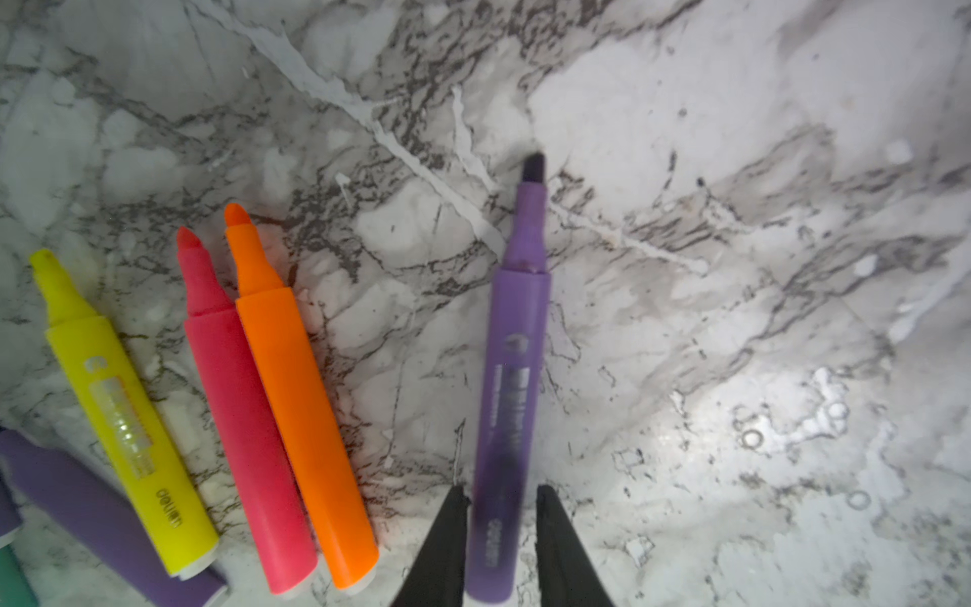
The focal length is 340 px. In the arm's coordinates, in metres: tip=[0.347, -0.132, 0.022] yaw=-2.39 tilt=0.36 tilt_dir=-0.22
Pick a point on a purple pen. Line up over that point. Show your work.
Purple pen: pixel (521, 281)
Spot straight below the gripper: (497, 501)
Error right in the picture ≈ 0.007 m
Error up in the picture ≈ 0.058 m
Picture right, in the arm's axes = (cos(yaw), sin(yaw)) = (cos(-2.39), sin(-2.39)) = (-0.731, -0.683)
Picture up, in the arm's axes = (-sin(yaw), cos(yaw)) = (0.683, -0.731)
Move = error right × picture right + error up × picture up = 0.007 × (-0.731, -0.683) + 0.058 × (0.683, -0.731) = (0.034, -0.047) m
Goal = tip + move = (0.347, -0.132) + (0.034, -0.047) = (0.381, -0.179) m
Length of the move = √(0.034² + (-0.047)²) = 0.058 m
Lined up already (within 0.02 m)? 0.058 ≥ 0.02, so no
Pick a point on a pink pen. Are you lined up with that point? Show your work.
Pink pen: pixel (214, 327)
Spot straight below the gripper: (497, 501)
Error right in the picture ≈ -0.091 m
Error up in the picture ≈ 0.043 m
Picture right, in the arm's axes = (cos(yaw), sin(yaw)) = (cos(-2.39), sin(-2.39)) = (-0.731, -0.683)
Picture up, in the arm's axes = (-sin(yaw), cos(yaw)) = (0.683, -0.731)
Move = error right × picture right + error up × picture up = -0.091 × (-0.731, -0.683) + 0.043 × (0.683, -0.731) = (0.096, 0.031) m
Goal = tip + move = (0.347, -0.132) + (0.096, 0.031) = (0.443, -0.101) m
Length of the move = √(0.096² + 0.031²) = 0.101 m
Lined up (within 0.02 m)? 0.101 ≥ 0.02, so no
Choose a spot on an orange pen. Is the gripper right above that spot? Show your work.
Orange pen: pixel (278, 340)
Spot straight below the gripper: (497, 501)
Error right in the picture ≈ -0.067 m
Error up in the picture ≈ 0.041 m
Picture right, in the arm's axes = (cos(yaw), sin(yaw)) = (cos(-2.39), sin(-2.39)) = (-0.731, -0.683)
Picture up, in the arm's axes = (-sin(yaw), cos(yaw)) = (0.683, -0.731)
Move = error right × picture right + error up × picture up = -0.067 × (-0.731, -0.683) + 0.041 × (0.683, -0.731) = (0.077, 0.016) m
Goal = tip + move = (0.347, -0.132) + (0.077, 0.016) = (0.424, -0.116) m
Length of the move = √(0.077² + 0.016²) = 0.079 m
Lined up (within 0.02 m)? 0.079 ≥ 0.02, so no
